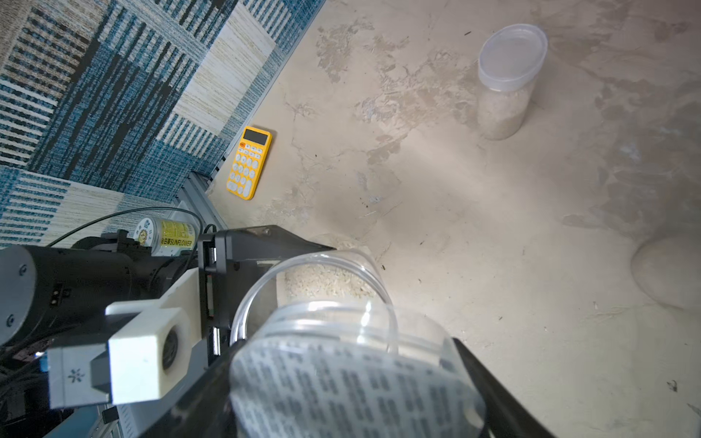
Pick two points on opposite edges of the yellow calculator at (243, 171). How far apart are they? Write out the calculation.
Actual span ≈ 13.9 cm
Opposite edges: (236, 195), (258, 129)
Span in the image = √((258 − 236)² + (195 − 129)²) = 70 px
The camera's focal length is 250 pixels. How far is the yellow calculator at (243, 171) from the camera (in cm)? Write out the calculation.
Distance from the camera = focal length × actual span ÷ span in the image = 250 × 13.9 ÷ 70 = 49.6 cm
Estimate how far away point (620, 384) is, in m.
0.24
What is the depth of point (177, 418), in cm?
6.1
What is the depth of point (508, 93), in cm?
24.6
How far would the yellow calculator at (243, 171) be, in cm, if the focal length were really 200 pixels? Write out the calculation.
Distance from the camera = focal length × actual span ÷ span in the image = 200 × 13.9 ÷ 70 = 39.7 cm
